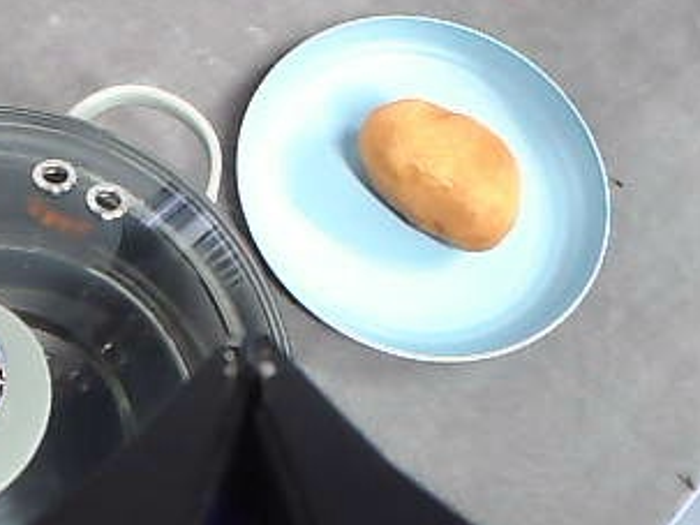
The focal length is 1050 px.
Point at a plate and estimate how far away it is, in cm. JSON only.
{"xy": [412, 297], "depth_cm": 53.9}
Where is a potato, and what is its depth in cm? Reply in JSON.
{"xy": [440, 167], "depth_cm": 51.8}
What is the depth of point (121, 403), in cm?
43.4
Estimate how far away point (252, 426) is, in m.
0.110
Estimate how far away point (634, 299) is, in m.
0.557
